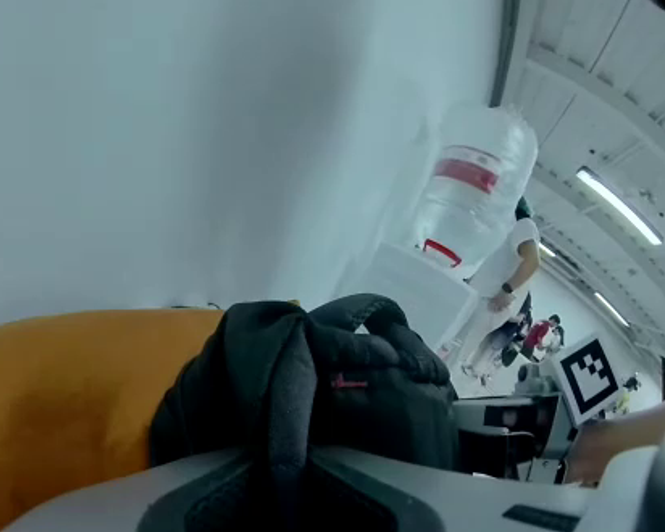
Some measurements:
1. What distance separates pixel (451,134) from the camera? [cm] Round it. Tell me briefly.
Around 67 cm.
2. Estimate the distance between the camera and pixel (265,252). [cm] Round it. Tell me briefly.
40 cm, roughly.
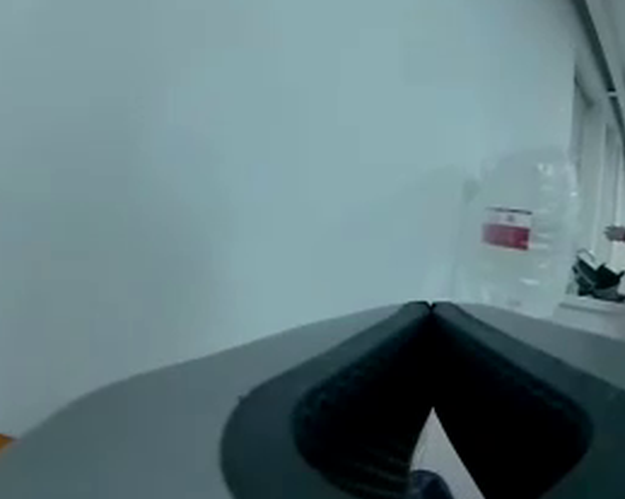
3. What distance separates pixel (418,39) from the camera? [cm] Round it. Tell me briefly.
Around 78 cm.
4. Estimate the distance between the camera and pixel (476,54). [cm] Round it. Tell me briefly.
96 cm, roughly.
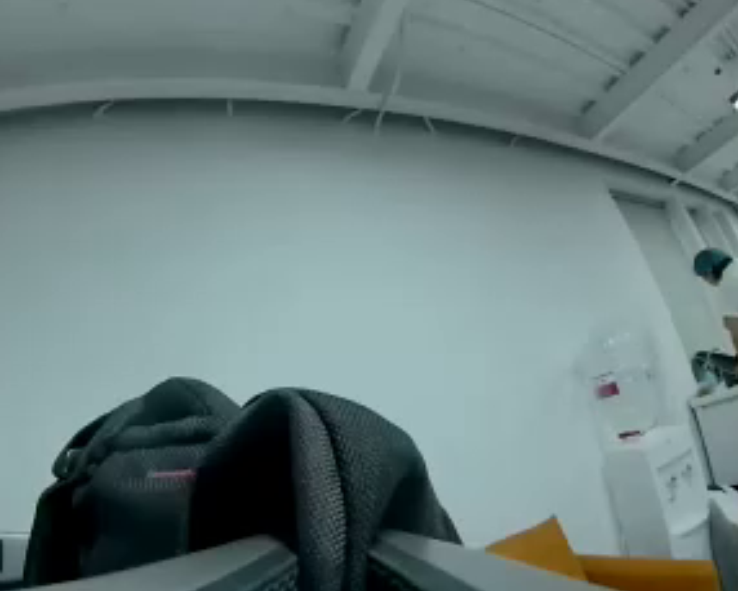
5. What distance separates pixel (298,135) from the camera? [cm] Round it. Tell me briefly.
Around 178 cm.
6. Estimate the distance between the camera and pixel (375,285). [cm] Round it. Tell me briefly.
155 cm, roughly.
